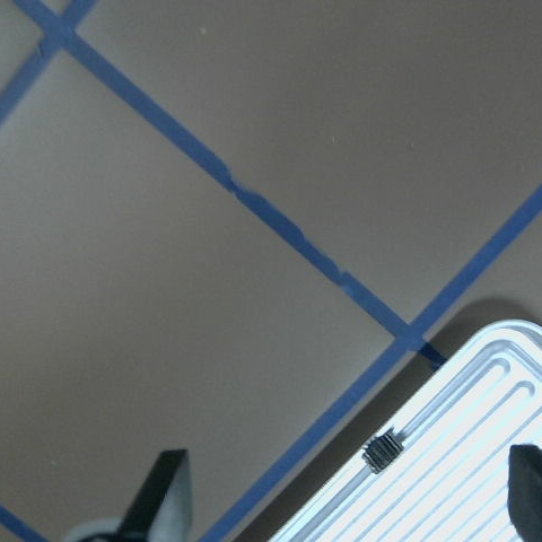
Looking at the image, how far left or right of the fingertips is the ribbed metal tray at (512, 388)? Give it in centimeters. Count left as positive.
-9.4
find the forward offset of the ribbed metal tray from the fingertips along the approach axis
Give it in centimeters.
11.2
